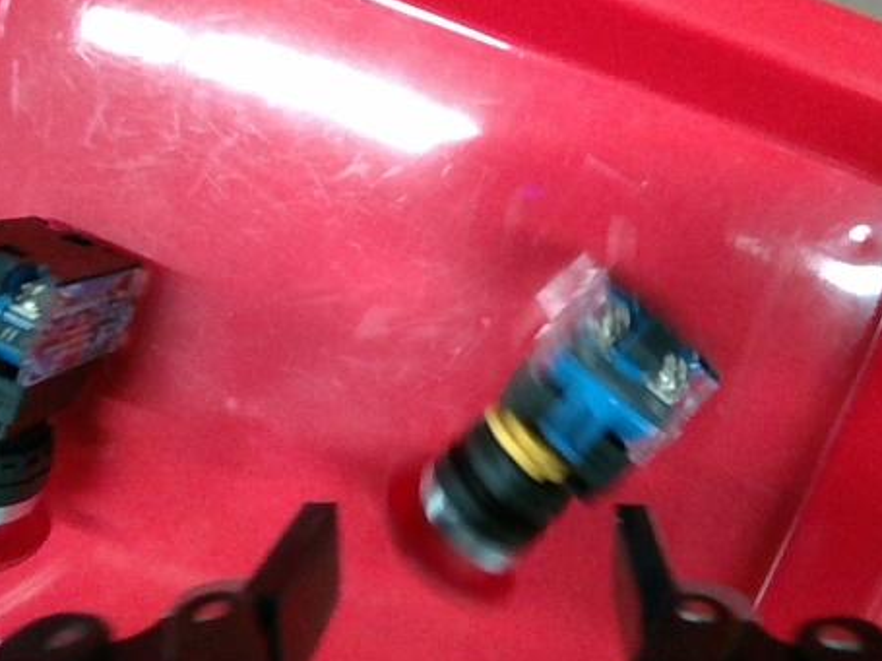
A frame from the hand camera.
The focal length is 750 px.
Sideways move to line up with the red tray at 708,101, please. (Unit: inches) right 2.1
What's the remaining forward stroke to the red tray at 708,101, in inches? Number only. 0.6
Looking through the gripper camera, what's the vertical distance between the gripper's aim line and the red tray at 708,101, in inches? up 4.1
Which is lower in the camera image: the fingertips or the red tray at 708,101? the fingertips
